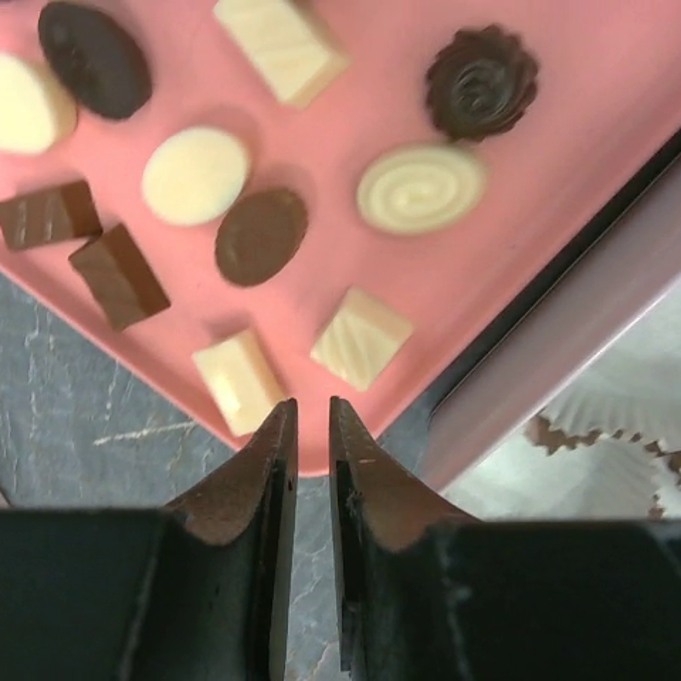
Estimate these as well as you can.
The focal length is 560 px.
Which way, right or left in the camera's view, would the white square at pixel x=363, y=339 move if kicked on the side turned toward the white block at pixel x=237, y=380?
Right.

Pushing the white block at pixel x=237, y=380 away from the white square at pixel x=363, y=339: right or left, camera view?
Left.

